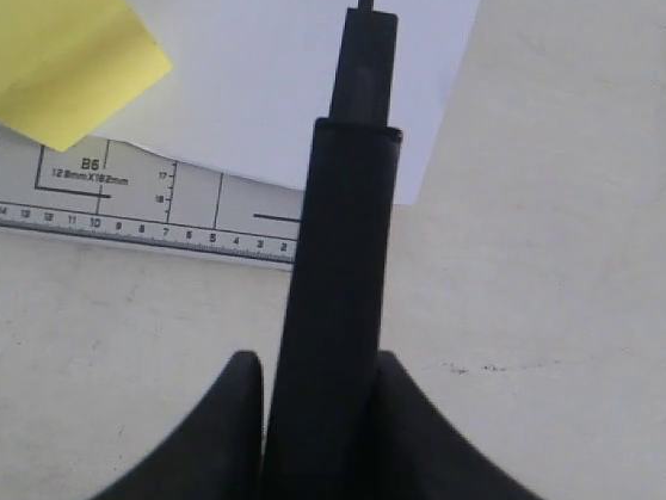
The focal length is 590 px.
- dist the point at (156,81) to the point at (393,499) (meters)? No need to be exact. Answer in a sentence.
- The actual distance between the point at (156,81) and the point at (393,499) is close to 0.22m.
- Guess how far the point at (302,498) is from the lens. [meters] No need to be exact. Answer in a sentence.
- The distance from the camera to the point at (302,498) is 0.10m.
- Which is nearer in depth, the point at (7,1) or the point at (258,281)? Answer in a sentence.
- In the comparison between the point at (7,1) and the point at (258,281), the closer to the camera is the point at (7,1).
